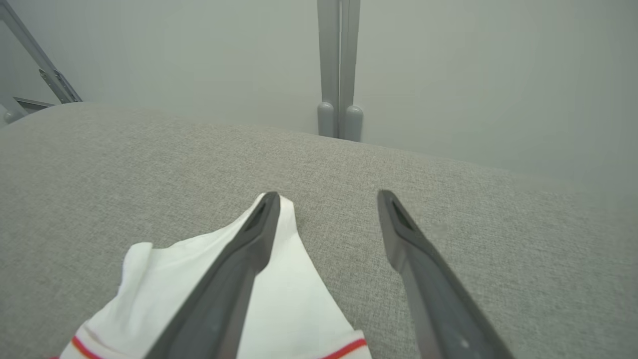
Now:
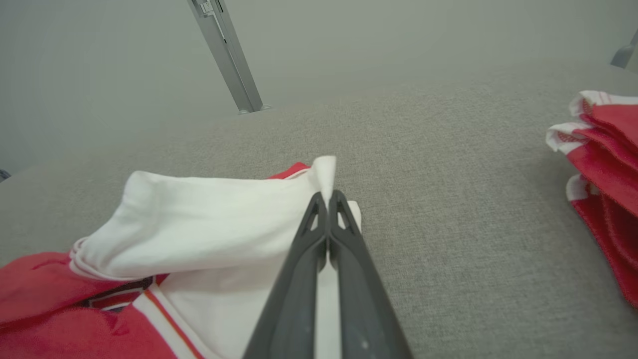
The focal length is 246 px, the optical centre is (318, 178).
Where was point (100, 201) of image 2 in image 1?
[102, 257]
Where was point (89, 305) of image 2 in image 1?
out of view
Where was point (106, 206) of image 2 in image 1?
[106, 276]
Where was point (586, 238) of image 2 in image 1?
out of view
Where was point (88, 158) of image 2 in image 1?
[115, 140]
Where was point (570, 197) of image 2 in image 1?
out of view
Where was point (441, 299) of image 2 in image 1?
out of view
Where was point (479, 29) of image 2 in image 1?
out of view
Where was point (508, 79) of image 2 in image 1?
out of view
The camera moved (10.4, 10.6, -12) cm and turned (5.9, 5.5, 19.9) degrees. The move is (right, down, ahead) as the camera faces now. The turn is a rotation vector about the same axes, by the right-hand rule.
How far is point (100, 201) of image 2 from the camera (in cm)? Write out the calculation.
Match in image 1: (102, 257)
Lens distortion: too large to triangulate
Estimated depth: about 27.5 cm
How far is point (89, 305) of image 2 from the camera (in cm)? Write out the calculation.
Match in image 1: out of view, so can't triangulate
Estimated depth: about 15.1 cm
